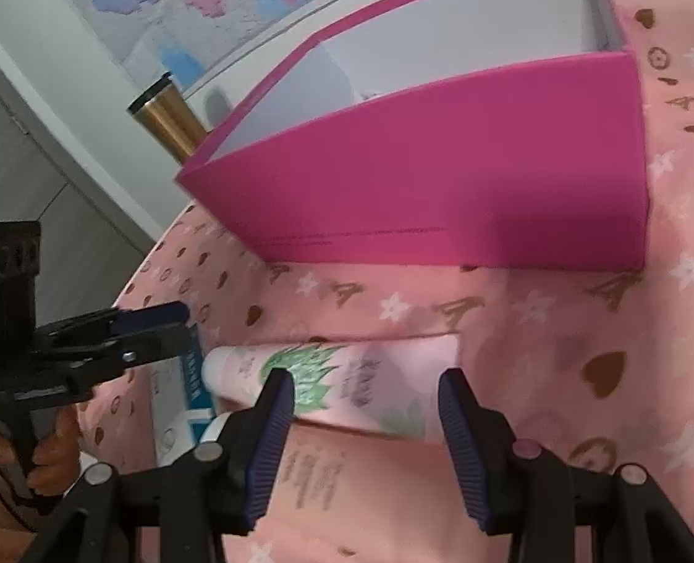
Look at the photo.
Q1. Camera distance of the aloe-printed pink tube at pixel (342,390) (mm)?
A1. Approximately 164 millimeters

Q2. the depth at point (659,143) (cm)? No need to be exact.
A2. Approximately 16 centimeters

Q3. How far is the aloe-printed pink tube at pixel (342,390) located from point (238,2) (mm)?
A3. Approximately 498 millimeters

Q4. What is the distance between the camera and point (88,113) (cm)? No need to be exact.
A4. Approximately 89 centimeters

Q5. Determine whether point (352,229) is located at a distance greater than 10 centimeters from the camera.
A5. Yes

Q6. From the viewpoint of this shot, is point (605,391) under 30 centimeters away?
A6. Yes

